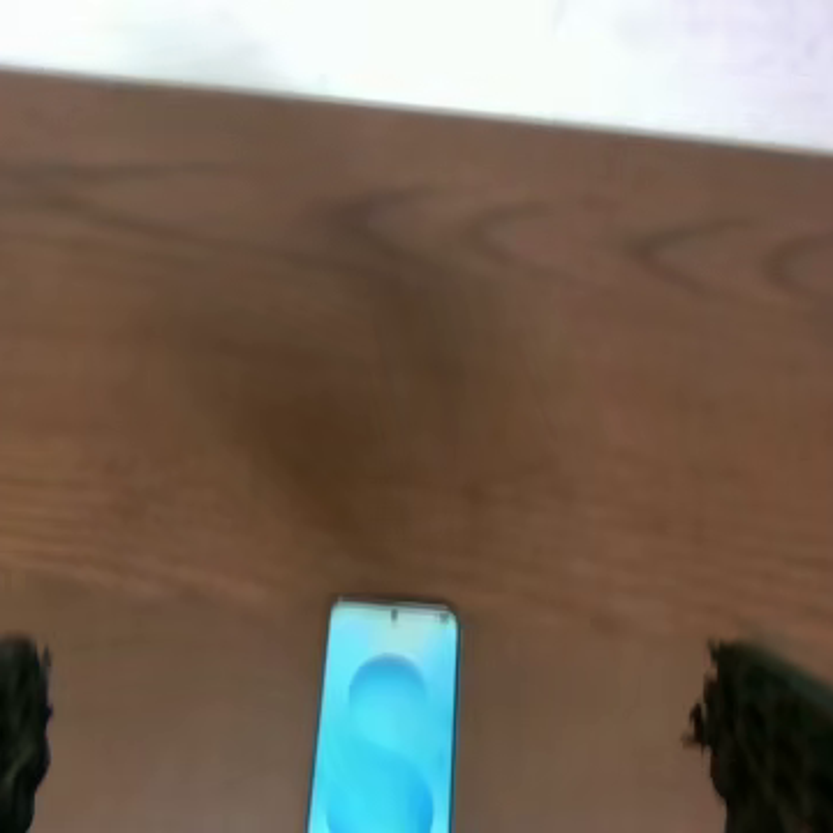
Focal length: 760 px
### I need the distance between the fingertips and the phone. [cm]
Roughly 30.1 cm.

